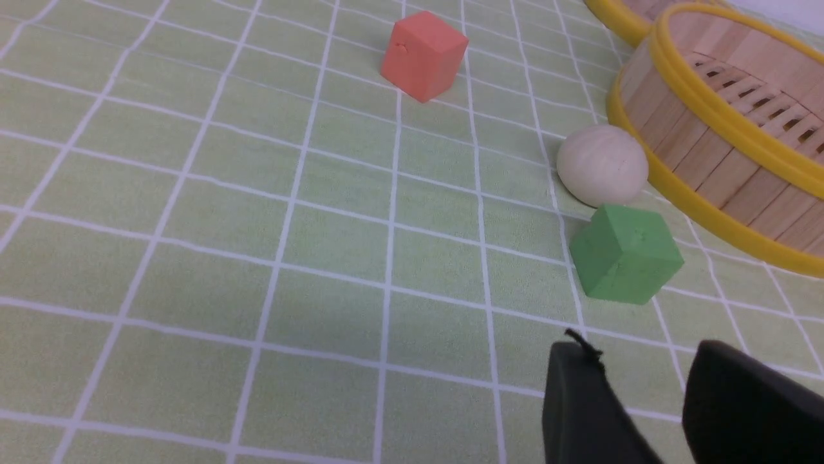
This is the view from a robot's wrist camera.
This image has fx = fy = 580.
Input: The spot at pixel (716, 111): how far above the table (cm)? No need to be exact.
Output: 6
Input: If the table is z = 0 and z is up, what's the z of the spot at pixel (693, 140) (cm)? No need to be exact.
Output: 4
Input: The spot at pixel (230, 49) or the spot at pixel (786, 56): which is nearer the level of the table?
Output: spot at pixel (230, 49)
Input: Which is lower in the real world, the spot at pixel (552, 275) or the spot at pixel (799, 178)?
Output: spot at pixel (552, 275)
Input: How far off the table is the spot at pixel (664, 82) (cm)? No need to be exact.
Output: 5
